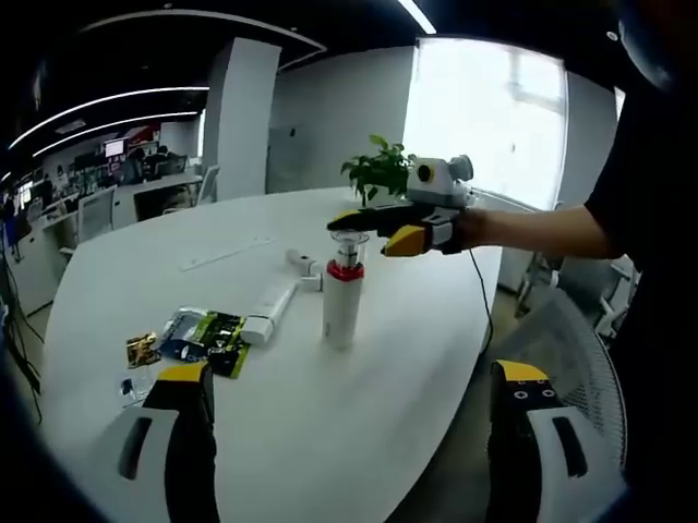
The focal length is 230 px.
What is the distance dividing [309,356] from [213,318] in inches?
6.86

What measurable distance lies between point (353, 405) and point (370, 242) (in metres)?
0.53

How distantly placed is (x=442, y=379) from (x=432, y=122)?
2.58 metres

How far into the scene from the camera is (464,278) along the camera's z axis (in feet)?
1.84

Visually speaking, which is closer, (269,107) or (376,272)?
(376,272)

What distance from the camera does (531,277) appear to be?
1.63m

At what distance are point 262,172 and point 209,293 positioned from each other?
3011 millimetres

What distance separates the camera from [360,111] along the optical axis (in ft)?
8.12

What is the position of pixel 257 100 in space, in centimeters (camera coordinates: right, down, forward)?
(-126.6, -213.2, 232.3)

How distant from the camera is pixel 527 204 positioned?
174.6 centimetres

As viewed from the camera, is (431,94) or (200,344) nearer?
(200,344)

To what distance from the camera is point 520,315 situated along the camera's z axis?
5.577 feet

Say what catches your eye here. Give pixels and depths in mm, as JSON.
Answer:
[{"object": "white table", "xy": [360, 437], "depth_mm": 198}, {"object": "bottle", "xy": [341, 303], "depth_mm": 278}, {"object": "white tube", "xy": [271, 309], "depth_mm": 337}]

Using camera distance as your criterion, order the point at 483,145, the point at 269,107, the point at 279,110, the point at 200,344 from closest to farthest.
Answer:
the point at 200,344, the point at 483,145, the point at 269,107, the point at 279,110

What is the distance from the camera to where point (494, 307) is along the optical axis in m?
1.84

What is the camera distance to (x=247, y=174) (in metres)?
2.72

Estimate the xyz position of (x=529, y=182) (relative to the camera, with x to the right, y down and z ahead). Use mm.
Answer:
(1730, -773, 1675)

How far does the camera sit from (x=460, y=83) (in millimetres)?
1720
